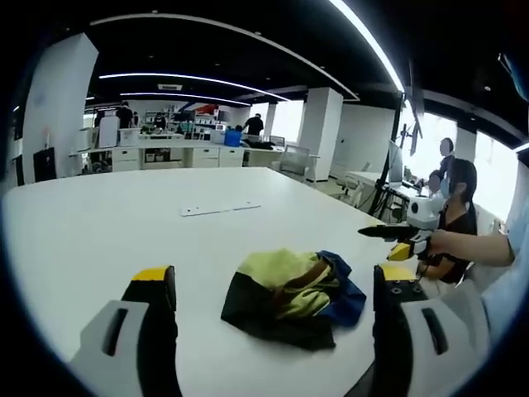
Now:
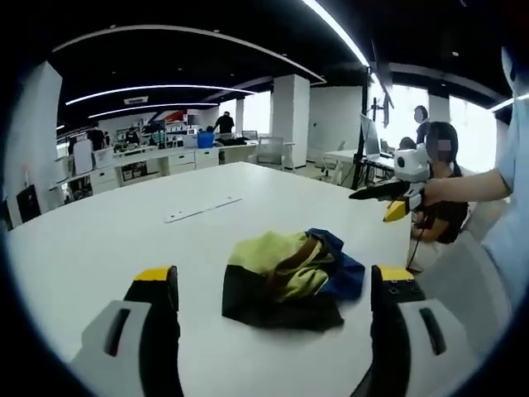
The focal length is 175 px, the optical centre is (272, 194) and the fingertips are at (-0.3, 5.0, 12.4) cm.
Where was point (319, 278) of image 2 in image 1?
[321, 300]
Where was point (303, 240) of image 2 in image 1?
[314, 260]
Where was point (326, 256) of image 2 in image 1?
[333, 281]
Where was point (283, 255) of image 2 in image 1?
[293, 274]
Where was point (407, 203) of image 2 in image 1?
[412, 247]
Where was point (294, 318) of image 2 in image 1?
[293, 337]
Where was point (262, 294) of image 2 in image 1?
[265, 307]
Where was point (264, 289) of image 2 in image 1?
[269, 303]
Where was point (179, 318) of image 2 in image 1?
[177, 317]
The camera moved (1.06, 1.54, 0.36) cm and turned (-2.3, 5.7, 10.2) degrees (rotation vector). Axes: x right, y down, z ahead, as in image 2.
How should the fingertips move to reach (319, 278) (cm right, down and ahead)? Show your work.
Match in image 1: (321, 300)
Lens distortion: too large to triangulate
Estimated depth ≈ 25.3 cm
Right of the camera ≈ 7.6 cm
Down from the camera ≈ 13.7 cm
Offset = (right, down, depth) - fingertips = (7.6, 13.7, 25.3) - (-0.3, 5.0, 12.4) = (7.9, 8.7, 12.9) cm
Between the fingers? no
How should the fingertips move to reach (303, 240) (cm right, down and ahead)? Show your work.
Match in image 1: (314, 260)
Lens distortion: small
With the camera's turn undone = (314, 260) rotated by (2.3, -5.7, -10.2) degrees = (306, 244)
Disparity in y = 244 - 240 = 4 px, too small to triangulate
Estimated depth ≈ 33.3 cm
Right of the camera ≈ 6.2 cm
Down from the camera ≈ 9.1 cm
Offset = (right, down, depth) - fingertips = (6.2, 9.1, 33.3) - (-0.3, 5.0, 12.4) = (6.5, 4.1, 20.9) cm
Between the fingers? no
